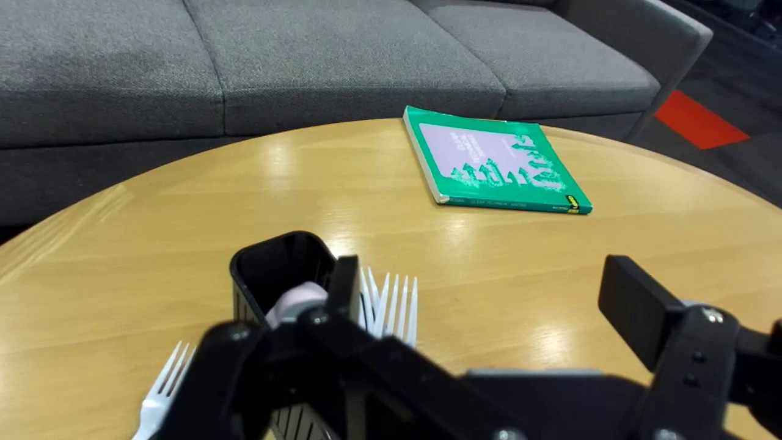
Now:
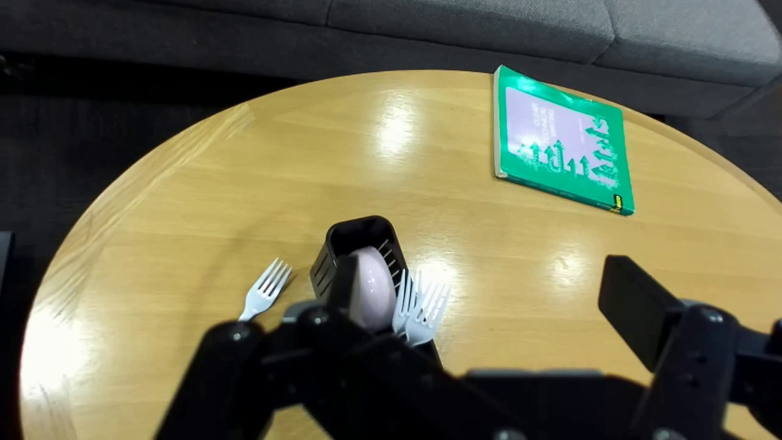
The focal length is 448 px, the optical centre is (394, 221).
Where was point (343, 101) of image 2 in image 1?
[244, 163]
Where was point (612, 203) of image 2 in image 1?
[567, 203]
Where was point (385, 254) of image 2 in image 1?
[323, 284]
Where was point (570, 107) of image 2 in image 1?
[489, 130]
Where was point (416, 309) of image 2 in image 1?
hidden
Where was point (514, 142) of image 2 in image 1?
[444, 167]
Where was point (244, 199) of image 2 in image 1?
[127, 286]
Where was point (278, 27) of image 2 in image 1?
[174, 148]
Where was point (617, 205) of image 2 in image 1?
[573, 204]
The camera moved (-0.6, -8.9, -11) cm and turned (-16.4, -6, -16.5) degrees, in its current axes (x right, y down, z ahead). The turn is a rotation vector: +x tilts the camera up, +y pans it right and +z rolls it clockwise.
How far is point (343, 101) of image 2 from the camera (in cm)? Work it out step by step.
Match in image 1: (244, 163)
Lens distortion: small
With the camera's turn undone = (244, 163) rotated by (16.4, 6, 16.5) degrees = (326, -9)
Shift in y = -9 − 101 = -110 px
Pixels from centre = -9 − 221 = -230 px
Depth = (focal length × move down − pixels from centre × move ahead) / shift = (448 × (-8.9) − (-230) × (-11)) / (-110) = (-3987.2 − 2530) / (-110) = -6517.2 / (-110) = 59.2 cm
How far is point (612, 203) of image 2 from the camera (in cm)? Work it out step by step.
Match in image 1: (567, 203)
Lens distortion: small
With the camera's turn undone = (567, 203) rotated by (16.4, 6, 16.5) degrees = (648, 130)
Shift in y = 130 − 203 = -73 px
Pixels from centre = 130 − 221 = -91 px
Depth = (focal length × move down − pixels from centre × move ahead) / shift = (448 × (-8.9) − (-91) × (-11)) / (-73) = (-3987.2 − 1001) / (-73) = -4988.2 / (-73) = 68.3 cm
